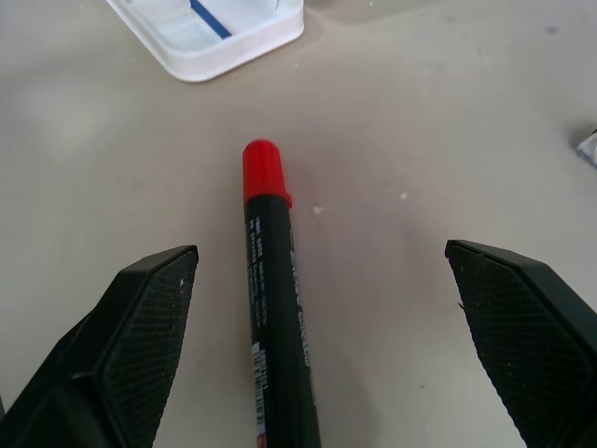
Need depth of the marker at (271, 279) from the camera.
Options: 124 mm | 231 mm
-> 124 mm
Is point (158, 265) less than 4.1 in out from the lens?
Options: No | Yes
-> Yes
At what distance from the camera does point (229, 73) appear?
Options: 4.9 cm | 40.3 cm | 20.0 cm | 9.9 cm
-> 20.0 cm
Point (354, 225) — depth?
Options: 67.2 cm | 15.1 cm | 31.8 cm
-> 15.1 cm
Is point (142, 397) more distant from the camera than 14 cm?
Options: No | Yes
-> No
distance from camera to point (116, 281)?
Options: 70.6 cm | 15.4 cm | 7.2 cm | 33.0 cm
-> 7.2 cm
